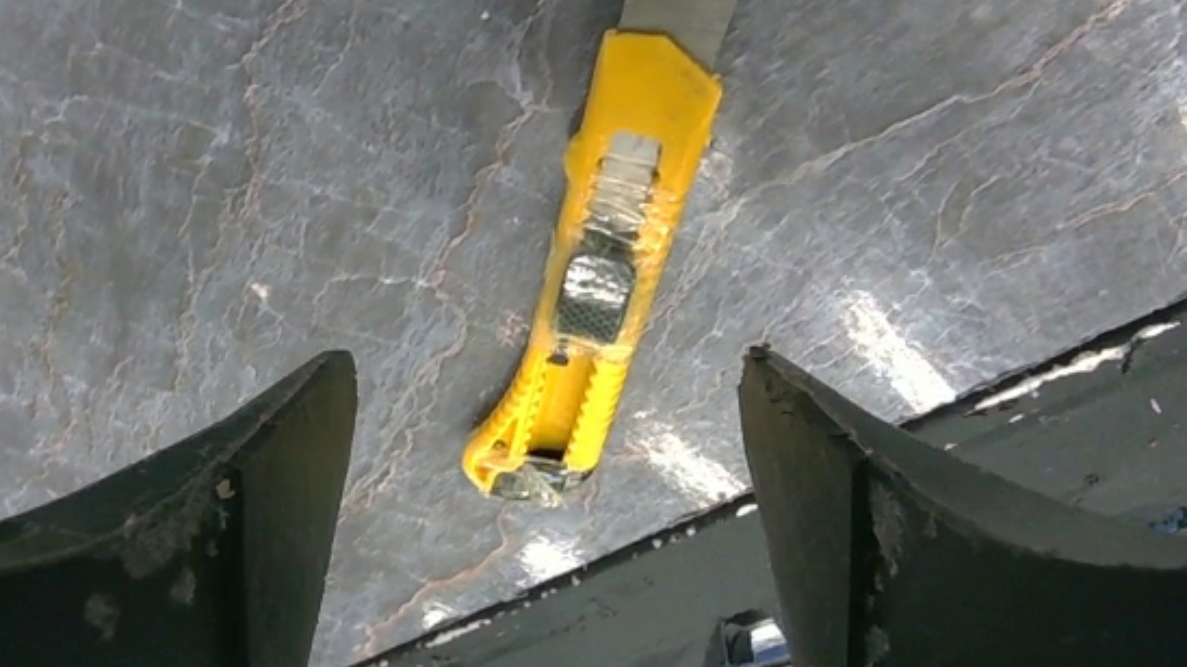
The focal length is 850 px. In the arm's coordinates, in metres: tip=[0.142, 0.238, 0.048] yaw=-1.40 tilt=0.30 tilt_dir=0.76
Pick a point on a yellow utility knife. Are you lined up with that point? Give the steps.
Yellow utility knife: at (637, 148)
Going straight down, the gripper lands at: (569, 284)
Gap right in the image ≈ 0.012 m
Gap up in the image ≈ 0.030 m
Image right, in the arm's axes = (cos(yaw), sin(yaw)) = (cos(-1.40), sin(-1.40)) = (0.170, -0.985)
Image up, in the arm's axes = (-sin(yaw), cos(yaw)) = (0.985, 0.170)
Move = gap right * image right + gap up * image up = 0.012 * (0.170, -0.985) + 0.030 * (0.985, 0.170) = (0.032, -0.007) m
New position = tip + move = (0.142, 0.238) + (0.032, -0.007) = (0.174, 0.231) m
Length of the move = sqrt(0.032^2 + (-0.007)^2) = 0.033 m
Lined up (within 0.02 m)? 0.033 >= 0.02, so no
